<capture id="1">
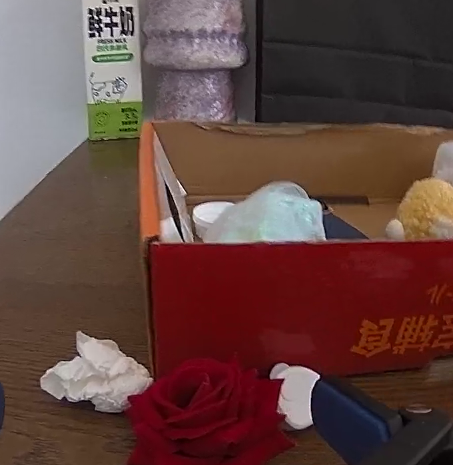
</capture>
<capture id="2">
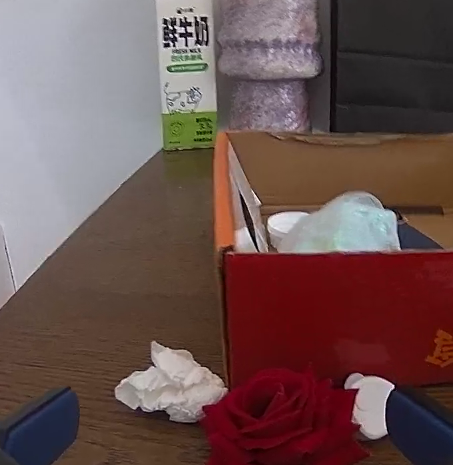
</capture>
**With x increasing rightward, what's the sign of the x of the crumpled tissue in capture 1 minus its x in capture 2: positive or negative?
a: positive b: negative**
b: negative

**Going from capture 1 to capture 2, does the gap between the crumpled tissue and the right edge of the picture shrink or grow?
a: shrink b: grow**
a: shrink

